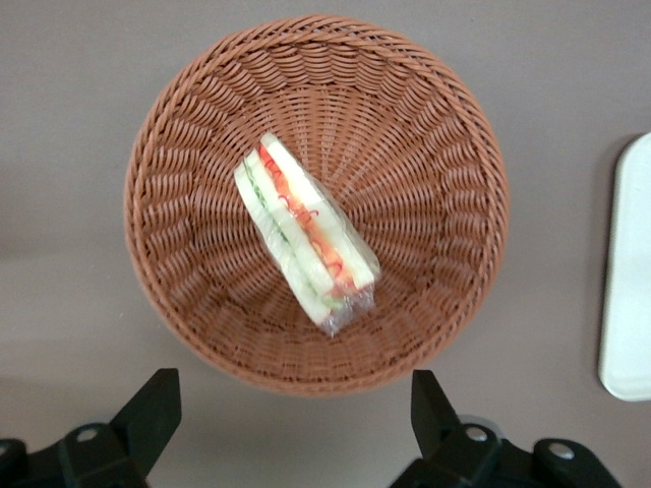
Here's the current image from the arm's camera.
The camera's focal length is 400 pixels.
- Euclidean the round reddish-brown woven basket at (184, 122)–pixel (159, 182) (inches): 2.0
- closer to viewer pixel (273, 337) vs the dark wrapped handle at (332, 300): Not found.
- depth at pixel (309, 287) (inches): 9.7
